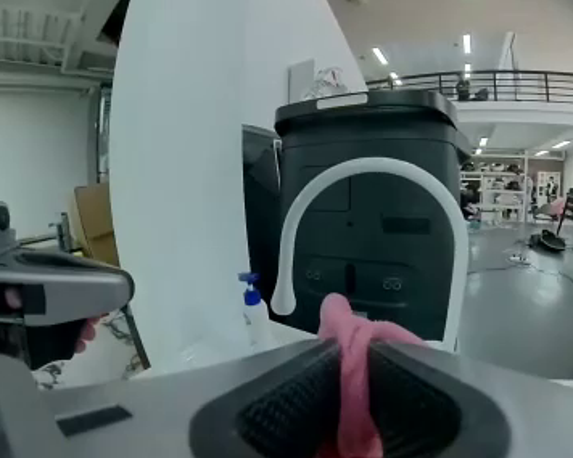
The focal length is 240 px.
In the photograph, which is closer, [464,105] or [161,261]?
[161,261]

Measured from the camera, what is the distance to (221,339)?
20.31 inches

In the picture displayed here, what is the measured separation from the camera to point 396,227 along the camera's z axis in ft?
1.784

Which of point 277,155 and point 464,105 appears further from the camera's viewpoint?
point 464,105

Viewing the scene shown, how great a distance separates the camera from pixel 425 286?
53.0cm

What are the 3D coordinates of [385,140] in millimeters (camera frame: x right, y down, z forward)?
(228, -216, 526)

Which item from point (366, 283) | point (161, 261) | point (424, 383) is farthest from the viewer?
point (366, 283)

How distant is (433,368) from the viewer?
62mm

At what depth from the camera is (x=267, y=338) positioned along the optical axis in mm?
442

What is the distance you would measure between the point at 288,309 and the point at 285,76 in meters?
2.222

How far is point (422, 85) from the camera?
441.2cm

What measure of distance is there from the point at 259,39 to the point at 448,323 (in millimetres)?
2230

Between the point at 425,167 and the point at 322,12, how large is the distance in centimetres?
297.1

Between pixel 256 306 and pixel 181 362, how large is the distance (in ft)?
0.641

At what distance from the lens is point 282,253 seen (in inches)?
10.80

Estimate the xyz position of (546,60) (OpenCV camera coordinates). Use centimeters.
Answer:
(486.4, -352.7, 239.3)

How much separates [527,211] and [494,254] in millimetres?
2793

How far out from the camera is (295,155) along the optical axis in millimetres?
688

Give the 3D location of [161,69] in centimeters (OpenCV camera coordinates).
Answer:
(-24.4, -28.2, 40.0)

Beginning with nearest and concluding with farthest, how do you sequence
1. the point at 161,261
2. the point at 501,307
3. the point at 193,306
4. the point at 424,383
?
the point at 424,383 < the point at 161,261 < the point at 193,306 < the point at 501,307

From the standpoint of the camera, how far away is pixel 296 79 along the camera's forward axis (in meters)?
1.960

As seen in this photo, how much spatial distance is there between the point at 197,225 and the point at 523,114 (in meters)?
5.877
